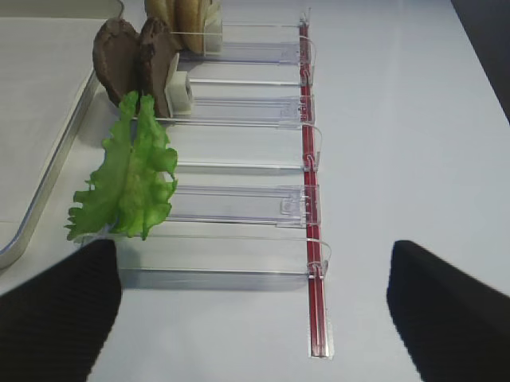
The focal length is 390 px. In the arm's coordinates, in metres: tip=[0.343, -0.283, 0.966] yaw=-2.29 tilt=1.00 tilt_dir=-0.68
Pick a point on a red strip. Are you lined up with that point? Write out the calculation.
Red strip: pixel (315, 284)
Where the gripper would land if lowered vertically: (269, 364)
Offset right in the image ~ 0.036 m
Offset up in the image ~ 0.056 m
Image right, in the arm's axes = (cos(yaw), sin(yaw)) = (cos(-2.29), sin(-2.29)) = (-0.659, -0.752)
Image up, in the arm's axes = (-sin(yaw), cos(yaw)) = (0.752, -0.659)
Move = offset right * image right + offset up * image up = 0.036 * (-0.659, -0.752) + 0.056 * (0.752, -0.659) = (0.018, -0.064) m
Goal = tip + move = (0.343, -0.283) + (0.018, -0.064) = (0.361, -0.347) m
Length of the move = sqrt(0.018**2 + (-0.064)**2) = 0.066 m
Lined up (within 0.02 m)? 0.066 >= 0.02, so no
